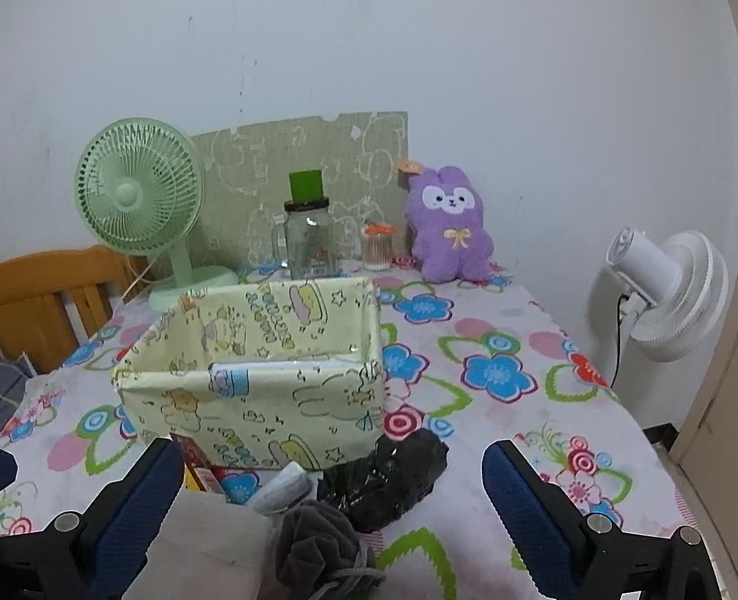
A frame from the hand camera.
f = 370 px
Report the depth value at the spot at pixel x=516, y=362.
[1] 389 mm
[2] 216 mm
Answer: 1
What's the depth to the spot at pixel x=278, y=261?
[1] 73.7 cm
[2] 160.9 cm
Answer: 1
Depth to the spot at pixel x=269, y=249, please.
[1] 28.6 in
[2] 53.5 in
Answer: 1
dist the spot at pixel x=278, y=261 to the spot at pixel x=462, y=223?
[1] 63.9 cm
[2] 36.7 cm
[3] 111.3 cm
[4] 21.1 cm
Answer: 2
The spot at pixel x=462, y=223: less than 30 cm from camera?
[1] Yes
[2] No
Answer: 2
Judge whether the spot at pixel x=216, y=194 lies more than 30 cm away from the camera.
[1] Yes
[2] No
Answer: 1
